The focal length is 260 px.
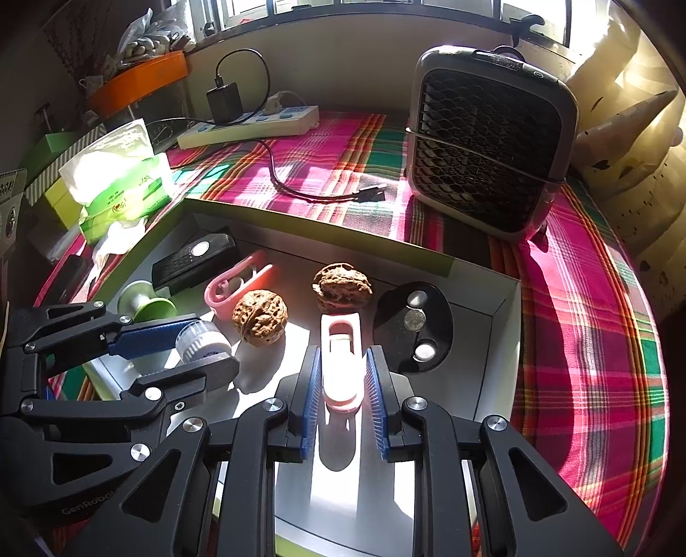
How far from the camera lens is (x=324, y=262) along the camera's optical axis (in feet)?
0.54

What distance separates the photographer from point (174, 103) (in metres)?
0.41

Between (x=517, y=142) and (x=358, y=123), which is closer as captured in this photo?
(x=517, y=142)

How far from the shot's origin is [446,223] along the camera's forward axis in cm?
18.4

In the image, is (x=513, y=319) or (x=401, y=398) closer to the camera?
(x=401, y=398)

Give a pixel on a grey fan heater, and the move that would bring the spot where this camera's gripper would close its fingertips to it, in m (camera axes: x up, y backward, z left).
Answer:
(489, 146), offset (0.124, 0.003, -0.091)

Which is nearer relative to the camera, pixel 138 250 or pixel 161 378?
pixel 161 378

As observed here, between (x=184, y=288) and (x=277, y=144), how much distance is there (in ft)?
0.78

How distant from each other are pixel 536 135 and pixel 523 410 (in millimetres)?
153

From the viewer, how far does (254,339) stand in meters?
0.12

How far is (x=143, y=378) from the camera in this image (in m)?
0.08

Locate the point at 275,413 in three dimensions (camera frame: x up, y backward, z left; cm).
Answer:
(-3.9, -7.3, 2.0)

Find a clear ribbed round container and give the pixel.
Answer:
(200, 341)

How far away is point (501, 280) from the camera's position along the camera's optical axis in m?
0.12

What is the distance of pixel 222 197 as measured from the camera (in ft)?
0.75

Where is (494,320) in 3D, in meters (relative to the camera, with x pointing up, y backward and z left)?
(-0.019, -0.130, -0.087)

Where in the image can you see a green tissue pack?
(120, 184)

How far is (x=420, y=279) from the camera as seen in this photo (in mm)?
140

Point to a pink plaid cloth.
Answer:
(579, 321)

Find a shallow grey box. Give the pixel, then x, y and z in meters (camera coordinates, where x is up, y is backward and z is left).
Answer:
(506, 317), at (-0.015, -0.113, -0.083)

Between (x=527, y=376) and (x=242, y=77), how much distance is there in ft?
2.12

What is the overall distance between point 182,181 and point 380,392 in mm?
337

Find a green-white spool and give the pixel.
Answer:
(146, 302)
